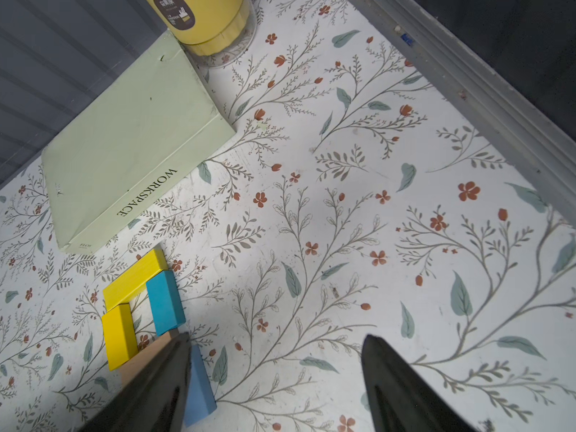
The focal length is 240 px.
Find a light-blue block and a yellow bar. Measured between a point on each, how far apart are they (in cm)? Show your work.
Light-blue block: at (161, 285), depth ≈ 28.1 cm
Yellow bar: at (127, 285), depth ≈ 29.8 cm
Offset in the image plane ≈ 5.0 cm
Depth offset = 29.8 − 28.1 = 1.7 cm
Total distance = √(offset in the image plane² + depth offset²) = √(5.0² + 1.7²) = 5.3 cm
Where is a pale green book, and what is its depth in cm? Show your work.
Pixel: (151, 126)
Edge pixels: (50, 209), (201, 82)
Span in the image = √((201 − 50)² + (209 − 82)²) = 197 px
Physical span ≈ 27.0 cm
Distance = focal length × physical span / span in the image = 240 × 27.0 / 197 = 32.9 cm
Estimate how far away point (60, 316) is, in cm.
34.4
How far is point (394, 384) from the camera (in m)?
0.076
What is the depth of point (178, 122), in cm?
29.6
